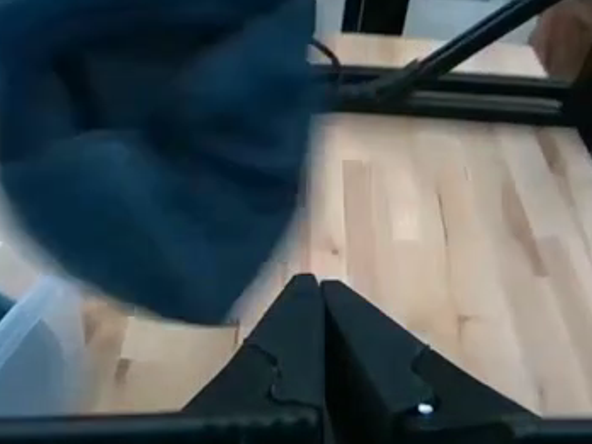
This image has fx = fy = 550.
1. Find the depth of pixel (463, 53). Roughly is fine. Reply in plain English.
The depth of pixel (463, 53) is 583 mm.
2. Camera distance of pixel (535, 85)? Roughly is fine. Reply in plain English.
Pixel (535, 85) is at a depth of 649 mm.
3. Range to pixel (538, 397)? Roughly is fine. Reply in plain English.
The camera's distance to pixel (538, 397) comes out to 414 mm.
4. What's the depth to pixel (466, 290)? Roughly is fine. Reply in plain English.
Pixel (466, 290) appears at a camera distance of 476 mm.
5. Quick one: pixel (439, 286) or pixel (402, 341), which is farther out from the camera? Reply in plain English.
Of pixel (402, 341) and pixel (439, 286), the more distant from the viewpoint is pixel (439, 286).
